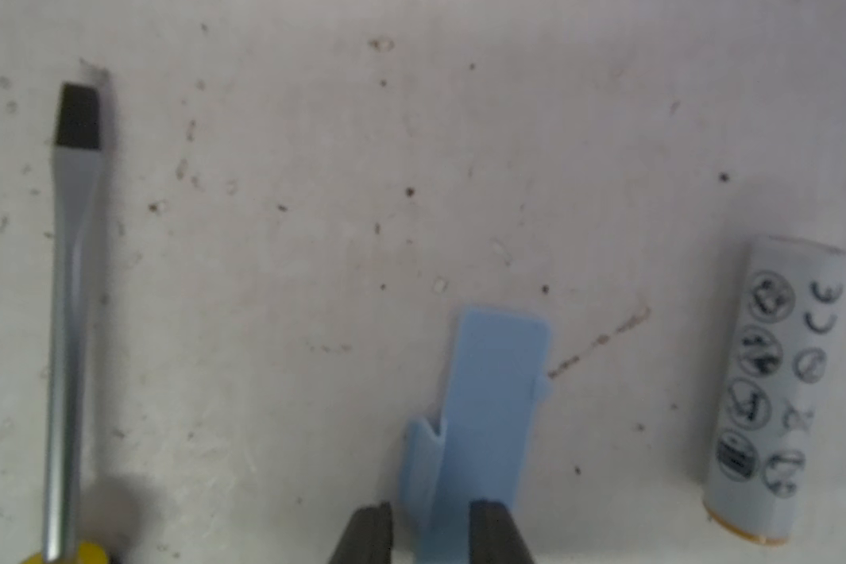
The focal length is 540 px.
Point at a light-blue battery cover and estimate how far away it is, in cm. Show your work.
Location: (490, 392)
Edges: (404, 443), (519, 477)
Size in the image = √((519 - 404)² + (477 - 443)²) = 120 px
True size ≈ 2.2 cm
Depth = focal length × true size / size in the image = 540 × 2.2 / 120 = 9.9 cm
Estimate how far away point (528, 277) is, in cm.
9.5
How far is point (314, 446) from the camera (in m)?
0.097
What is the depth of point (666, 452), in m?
0.102
